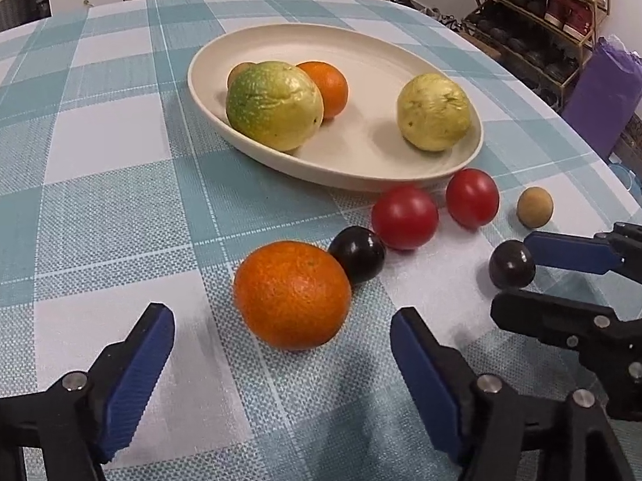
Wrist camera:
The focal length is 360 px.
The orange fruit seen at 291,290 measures 4 centimeters across.
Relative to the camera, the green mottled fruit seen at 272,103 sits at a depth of 16 centimeters.
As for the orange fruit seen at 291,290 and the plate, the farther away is the plate.
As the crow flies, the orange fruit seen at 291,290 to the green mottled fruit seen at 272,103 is 9 centimeters.
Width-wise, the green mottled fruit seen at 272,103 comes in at 5 centimeters.
